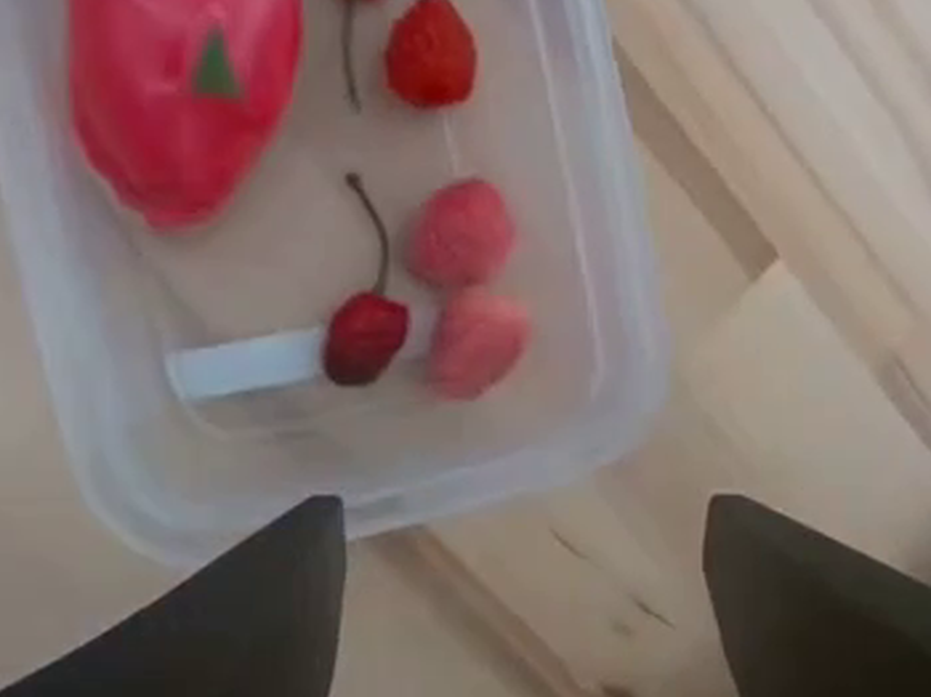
Query: Homework: in the wrist camera image, how far above or below the gripper axis is the big pink-red fruit? Answer in a sentence.
Result: I'd say 2.3 inches up.
Query: If the gripper moves 6.7 inches in the direction it points, is it still short of the big pink-red fruit, or not? (Y/N)
Result: N
Query: whats the distance to the cherry from the gripper fingers
Tell me briefly.
Result: Something like 4.1 inches.
Query: Is the big pink-red fruit left or right of the gripper, and by how much? Tell me briefly.
Result: Looks like 2.5 inches to the left.
